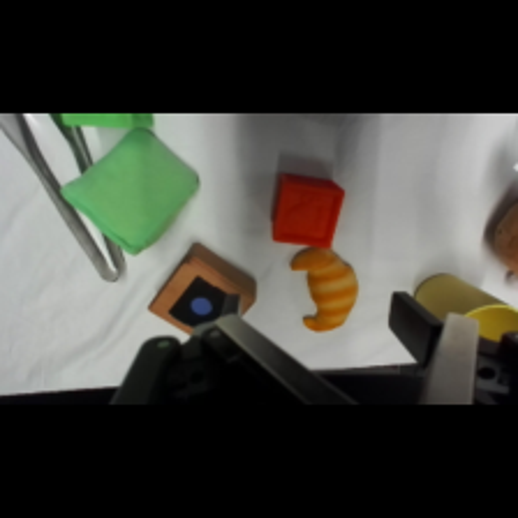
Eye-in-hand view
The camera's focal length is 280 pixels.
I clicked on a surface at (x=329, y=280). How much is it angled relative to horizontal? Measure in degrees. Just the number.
12
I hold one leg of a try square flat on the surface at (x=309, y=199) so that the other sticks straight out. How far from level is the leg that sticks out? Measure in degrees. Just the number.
85
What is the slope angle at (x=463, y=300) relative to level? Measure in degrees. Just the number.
89
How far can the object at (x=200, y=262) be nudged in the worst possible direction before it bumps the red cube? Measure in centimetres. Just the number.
7
